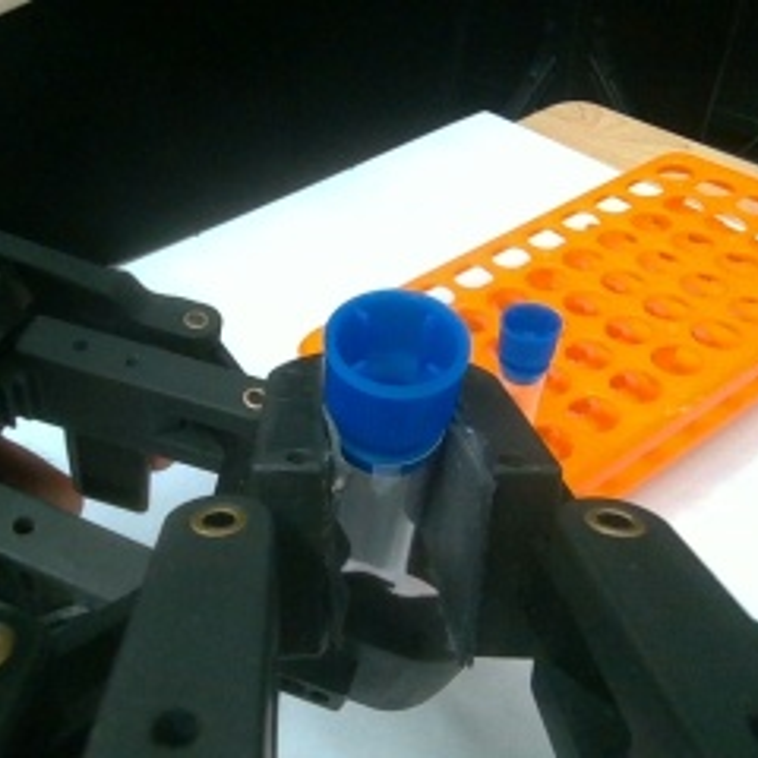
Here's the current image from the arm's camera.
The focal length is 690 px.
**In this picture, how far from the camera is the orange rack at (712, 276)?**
289 mm

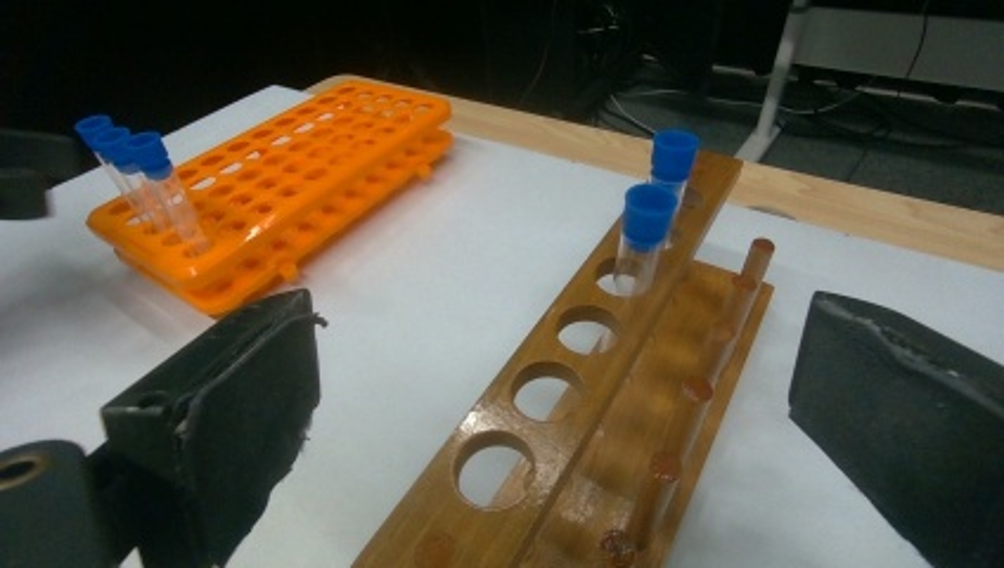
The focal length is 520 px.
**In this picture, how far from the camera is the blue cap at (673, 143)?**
188 mm

